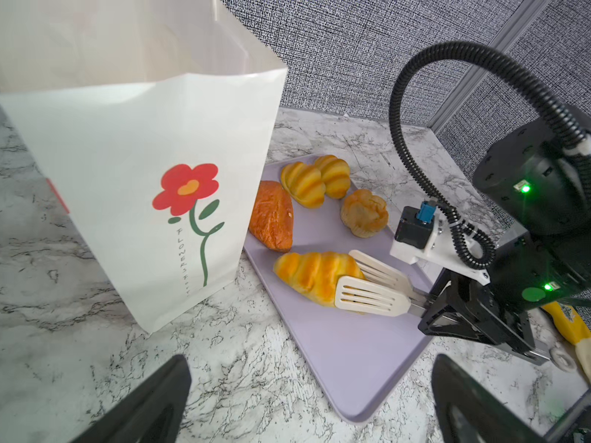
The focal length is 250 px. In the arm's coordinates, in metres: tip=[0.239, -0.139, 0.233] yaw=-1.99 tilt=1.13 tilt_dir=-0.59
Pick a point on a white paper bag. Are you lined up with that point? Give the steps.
White paper bag: at (135, 172)
Going straight down, the gripper lands at: (232, 404)
Gap right in the picture: about -0.082 m
Gap up in the picture: about 0.069 m
Picture right, in the arm's axes = (cos(yaw), sin(yaw)) = (cos(-1.99), sin(-1.99)) = (-0.407, -0.913)
Picture up, in the arm's axes = (-sin(yaw), cos(yaw)) = (0.913, -0.407)
Move = gap right * picture right + gap up * picture up = -0.082 * (-0.407, -0.913) + 0.069 * (0.913, -0.407) = (0.096, 0.047) m
New position = tip + move = (0.239, -0.139) + (0.096, 0.047) = (0.335, -0.092) m
Distance to move = sqrt(0.096^2 + 0.047^2) = 0.107 m
Lined up (within 0.02 m)? 0.107 >= 0.02, so no
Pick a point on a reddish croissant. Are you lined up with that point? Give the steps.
Reddish croissant: at (272, 220)
Going straight down, the gripper lands at: (232, 404)
Gap right in the picture: about 0.017 m
Gap up in the picture: about 0.206 m
Picture right, in the arm's axes = (cos(yaw), sin(yaw)) = (cos(-1.99), sin(-1.99)) = (-0.407, -0.913)
Picture up, in the arm's axes = (-sin(yaw), cos(yaw)) = (0.913, -0.407)
Move = gap right * picture right + gap up * picture up = 0.017 * (-0.407, -0.913) + 0.206 * (0.913, -0.407) = (0.181, -0.099) m
New position = tip + move = (0.239, -0.139) + (0.181, -0.099) = (0.420, -0.238) m
Distance to move = sqrt(0.181^2 + (-0.099)^2) = 0.206 m
Lined up (within 0.02 m)? 0.206 >= 0.02, so no
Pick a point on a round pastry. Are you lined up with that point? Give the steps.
Round pastry: at (364, 212)
Going straight down, the gripper lands at: (232, 404)
Gap right in the picture: about 0.171 m
Gap up in the picture: about 0.255 m
Picture right, in the arm's axes = (cos(yaw), sin(yaw)) = (cos(-1.99), sin(-1.99)) = (-0.407, -0.913)
Picture up, in the arm's axes = (-sin(yaw), cos(yaw)) = (0.913, -0.407)
Move = gap right * picture right + gap up * picture up = 0.171 * (-0.407, -0.913) + 0.255 * (0.913, -0.407) = (0.163, -0.260) m
New position = tip + move = (0.239, -0.139) + (0.163, -0.260) = (0.402, -0.399) m
Distance to move = sqrt(0.163^2 + (-0.260)^2) = 0.307 m
Lined up (within 0.02 m)? 0.307 >= 0.02, so no
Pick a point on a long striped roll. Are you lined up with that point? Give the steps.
Long striped roll: at (308, 272)
Going straight down, the gripper lands at: (232, 404)
Gap right in the picture: about 0.063 m
Gap up in the picture: about 0.124 m
Picture right, in the arm's axes = (cos(yaw), sin(yaw)) = (cos(-1.99), sin(-1.99)) = (-0.407, -0.913)
Picture up, in the arm's axes = (-sin(yaw), cos(yaw)) = (0.913, -0.407)
Move = gap right * picture right + gap up * picture up = 0.063 * (-0.407, -0.913) + 0.124 * (0.913, -0.407) = (0.088, -0.108) m
New position = tip + move = (0.239, -0.139) + (0.088, -0.108) = (0.327, -0.247) m
Distance to move = sqrt(0.088^2 + (-0.108)^2) = 0.139 m
Lined up (within 0.02 m)? 0.139 >= 0.02, so no
